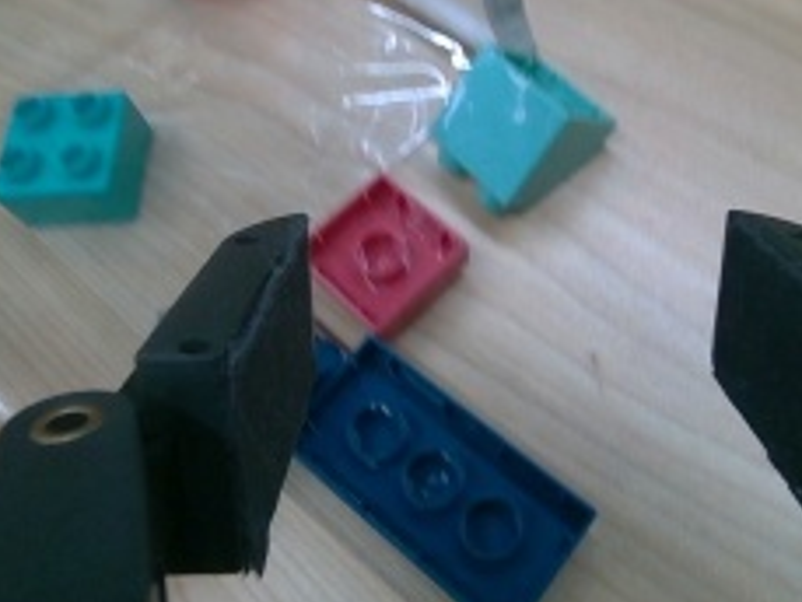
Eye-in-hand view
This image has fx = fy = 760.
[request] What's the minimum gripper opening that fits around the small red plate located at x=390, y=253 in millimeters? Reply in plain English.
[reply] It measures about 33 mm.
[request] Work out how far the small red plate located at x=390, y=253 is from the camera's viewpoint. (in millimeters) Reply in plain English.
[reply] Depth: 192 mm.
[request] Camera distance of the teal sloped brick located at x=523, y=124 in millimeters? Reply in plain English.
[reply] It's roughly 188 mm from the lens.
